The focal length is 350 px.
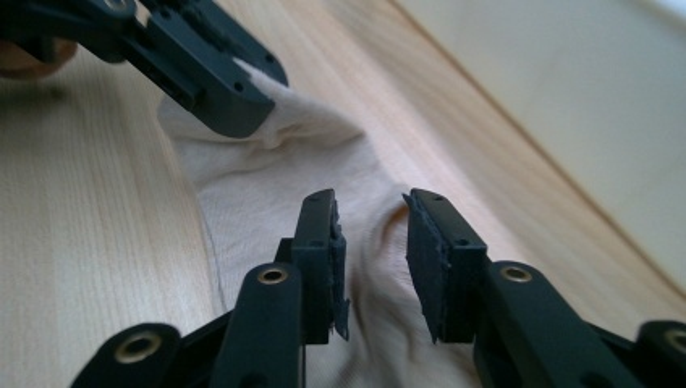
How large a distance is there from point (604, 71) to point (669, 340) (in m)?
0.106

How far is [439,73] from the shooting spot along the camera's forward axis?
0.662 ft

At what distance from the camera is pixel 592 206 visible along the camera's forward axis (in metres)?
0.153

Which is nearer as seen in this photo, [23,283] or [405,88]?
[23,283]

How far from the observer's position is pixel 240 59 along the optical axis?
0.109 meters

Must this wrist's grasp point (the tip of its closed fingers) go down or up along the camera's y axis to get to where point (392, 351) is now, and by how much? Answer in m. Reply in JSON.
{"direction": "down", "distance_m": 0.037}

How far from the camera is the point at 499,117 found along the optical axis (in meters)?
0.182

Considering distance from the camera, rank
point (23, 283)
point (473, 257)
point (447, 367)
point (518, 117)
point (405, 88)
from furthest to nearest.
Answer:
point (405, 88)
point (518, 117)
point (23, 283)
point (447, 367)
point (473, 257)

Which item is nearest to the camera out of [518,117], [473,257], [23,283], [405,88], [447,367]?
[473,257]

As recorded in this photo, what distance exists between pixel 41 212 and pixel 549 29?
223 millimetres

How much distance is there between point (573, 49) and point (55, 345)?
0.215 metres

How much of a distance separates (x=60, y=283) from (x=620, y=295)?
212 millimetres

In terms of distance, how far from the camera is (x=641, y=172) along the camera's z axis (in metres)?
0.125

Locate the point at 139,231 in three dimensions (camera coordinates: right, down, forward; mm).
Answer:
(-84, 16, 145)

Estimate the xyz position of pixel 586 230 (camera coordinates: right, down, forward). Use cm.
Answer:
(10.2, 1.5, 14.7)

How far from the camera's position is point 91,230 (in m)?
0.146

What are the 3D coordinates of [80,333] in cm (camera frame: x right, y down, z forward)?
(-9.3, 4.9, 12.3)

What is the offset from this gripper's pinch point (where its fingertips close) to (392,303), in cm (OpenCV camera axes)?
(0.6, 2.6, -0.9)

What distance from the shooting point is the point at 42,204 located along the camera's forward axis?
152 mm

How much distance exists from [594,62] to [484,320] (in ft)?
0.369

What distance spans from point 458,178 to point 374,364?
9.4cm

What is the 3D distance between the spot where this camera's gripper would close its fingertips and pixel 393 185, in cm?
4.7

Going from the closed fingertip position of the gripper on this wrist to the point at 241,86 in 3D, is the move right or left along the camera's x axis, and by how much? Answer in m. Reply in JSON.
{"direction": "left", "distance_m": 0.038}

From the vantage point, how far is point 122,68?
0.203 metres

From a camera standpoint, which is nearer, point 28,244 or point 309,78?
point 28,244

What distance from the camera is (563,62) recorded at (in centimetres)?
13.7
